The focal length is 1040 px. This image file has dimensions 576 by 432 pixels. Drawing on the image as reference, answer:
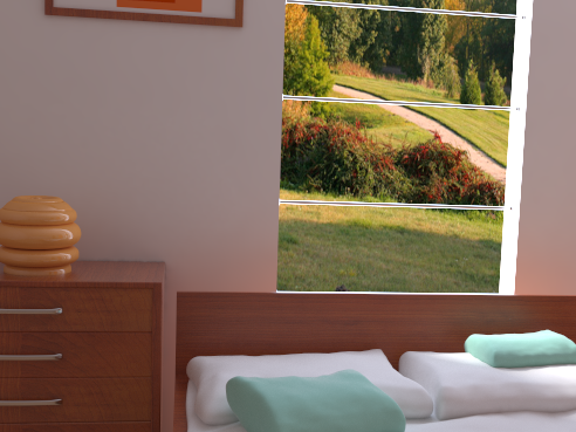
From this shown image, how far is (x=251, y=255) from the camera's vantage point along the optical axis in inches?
147

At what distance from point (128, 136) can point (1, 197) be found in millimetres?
463

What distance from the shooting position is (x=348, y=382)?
2.89 metres

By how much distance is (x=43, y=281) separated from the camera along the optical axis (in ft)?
10.7

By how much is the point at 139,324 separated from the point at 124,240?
0.46 metres

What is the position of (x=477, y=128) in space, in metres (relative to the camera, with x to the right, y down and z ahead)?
(1.07, -0.50, 5.84)

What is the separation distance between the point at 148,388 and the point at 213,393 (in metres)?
0.47

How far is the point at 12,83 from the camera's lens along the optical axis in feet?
11.8

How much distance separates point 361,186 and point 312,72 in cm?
69

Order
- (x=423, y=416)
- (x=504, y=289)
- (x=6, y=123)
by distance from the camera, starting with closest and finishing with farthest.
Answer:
(x=423, y=416), (x=6, y=123), (x=504, y=289)

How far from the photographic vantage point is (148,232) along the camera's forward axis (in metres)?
3.68

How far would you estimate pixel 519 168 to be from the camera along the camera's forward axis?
381 centimetres

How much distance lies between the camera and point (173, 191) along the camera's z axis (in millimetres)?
3671

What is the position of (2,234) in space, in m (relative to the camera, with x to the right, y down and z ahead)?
(-0.87, 0.06, 3.33)

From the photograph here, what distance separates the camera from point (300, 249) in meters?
5.85

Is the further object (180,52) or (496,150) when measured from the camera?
(496,150)

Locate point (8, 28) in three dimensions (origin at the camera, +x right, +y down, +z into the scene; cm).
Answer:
(-91, -61, 356)

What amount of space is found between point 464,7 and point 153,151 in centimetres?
273

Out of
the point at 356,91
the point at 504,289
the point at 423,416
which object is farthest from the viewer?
the point at 356,91

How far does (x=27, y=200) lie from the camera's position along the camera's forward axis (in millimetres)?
3348

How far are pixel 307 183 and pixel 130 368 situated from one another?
2649 mm

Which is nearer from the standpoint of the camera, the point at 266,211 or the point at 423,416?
the point at 423,416

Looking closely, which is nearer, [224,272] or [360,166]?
[224,272]
